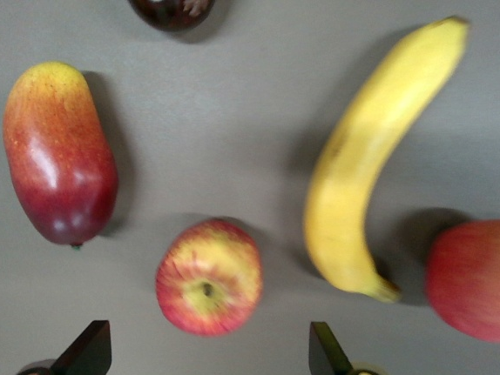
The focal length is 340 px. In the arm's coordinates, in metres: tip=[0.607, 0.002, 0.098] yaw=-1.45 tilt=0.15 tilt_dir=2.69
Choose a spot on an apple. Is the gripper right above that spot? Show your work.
Apple: at (209, 277)
Spot straight below the gripper: (220, 296)
Gap right in the picture ≈ -0.006 m
Gap up in the picture ≈ 0.013 m
Picture right, in the arm's axes = (cos(yaw), sin(yaw)) = (cos(-1.45), sin(-1.45)) = (0.121, -0.993)
Picture up, in the arm's axes = (-sin(yaw), cos(yaw)) = (0.993, 0.121)
Move = gap right × picture right + gap up × picture up = -0.006 × (0.121, -0.993) + 0.013 × (0.993, 0.121) = (0.012, 0.008) m
Target = tip + move = (0.607, 0.002) + (0.012, 0.008) = (0.619, 0.010) m
Distance to move = √(0.012² + 0.008²) = 0.014 m
Lined up (within 0.02 m)? 0.014 < 0.02, so yes
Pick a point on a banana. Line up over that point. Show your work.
Banana: at (370, 157)
Spot straight below the gripper: (220, 296)
Gap right in the picture ≈ 0.093 m
Gap up in the picture ≈ 0.082 m
Picture right, in the arm's axes = (cos(yaw), sin(yaw)) = (cos(-1.45), sin(-1.45)) = (0.121, -0.993)
Picture up, in the arm's axes = (-sin(yaw), cos(yaw)) = (0.993, 0.121)
Move = gap right × picture right + gap up × picture up = 0.093 × (0.121, -0.993) + 0.082 × (0.993, 0.121) = (0.093, -0.082) m
Target = tip + move = (0.607, 0.002) + (0.093, -0.082) = (0.700, -0.080) m
Distance to move = √(0.093² + (-0.082)²) = 0.124 m
Already lined up (within 0.02 m)? 0.124 ≥ 0.02, so no
